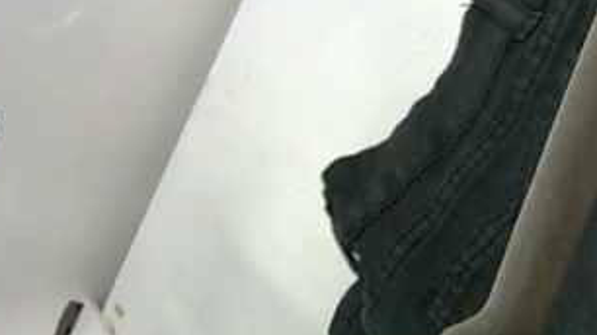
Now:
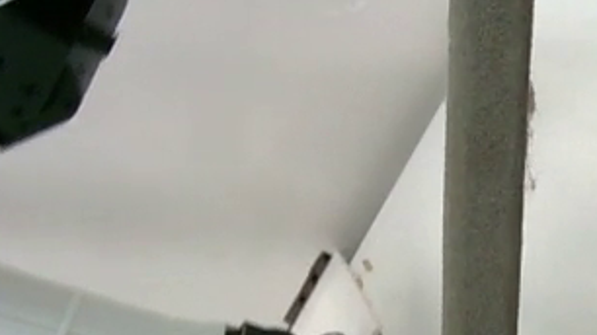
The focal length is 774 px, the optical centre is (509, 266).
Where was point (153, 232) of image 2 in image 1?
out of view
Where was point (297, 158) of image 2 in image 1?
[22, 199]
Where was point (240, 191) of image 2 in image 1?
out of view
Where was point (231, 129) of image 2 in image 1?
out of view
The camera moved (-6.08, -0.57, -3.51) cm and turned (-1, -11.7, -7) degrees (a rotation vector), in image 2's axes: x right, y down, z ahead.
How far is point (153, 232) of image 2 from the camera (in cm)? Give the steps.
Match in image 1: out of view, so can't triangulate
Estimated depth ≈ 77.3 cm
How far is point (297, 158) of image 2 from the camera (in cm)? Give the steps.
Match in image 1: (22, 199)
Lens distortion: too large to triangulate
Estimated depth ≈ 79.7 cm
